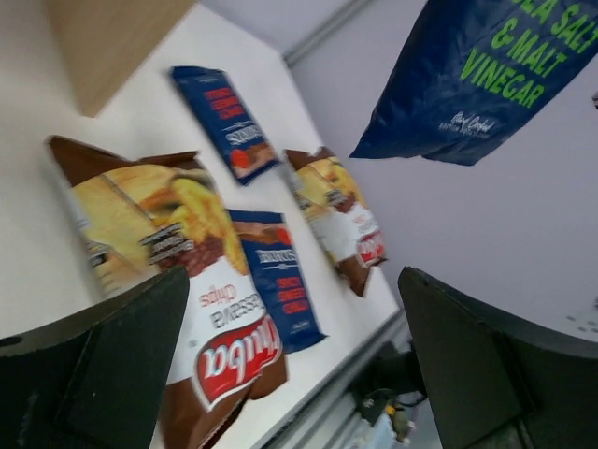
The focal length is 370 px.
To be in line with the bag at 480,65, the fingertips should slide 3.4 inches right.
The forward offset of the bag at 480,65 from the gripper's fingertips along the approach axis is 3.5 inches.
